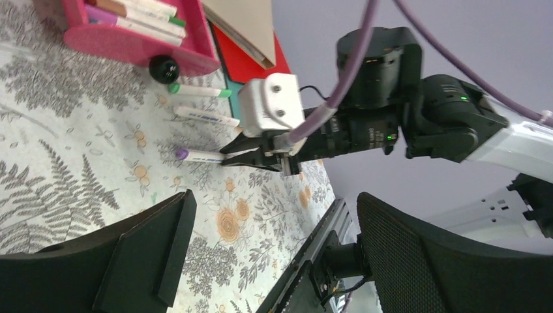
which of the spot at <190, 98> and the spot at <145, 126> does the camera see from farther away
Depth comparison of the spot at <190, 98> and the spot at <145, 126>: the farther is the spot at <190, 98>.
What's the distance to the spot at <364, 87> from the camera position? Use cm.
The spot at <364, 87> appears at a camera distance of 24.5 cm.
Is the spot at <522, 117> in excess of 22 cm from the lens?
yes
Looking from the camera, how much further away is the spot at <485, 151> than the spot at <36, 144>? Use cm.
Along the optical axis, the spot at <485, 151> lies beyond the spot at <36, 144> by 9.4 cm.
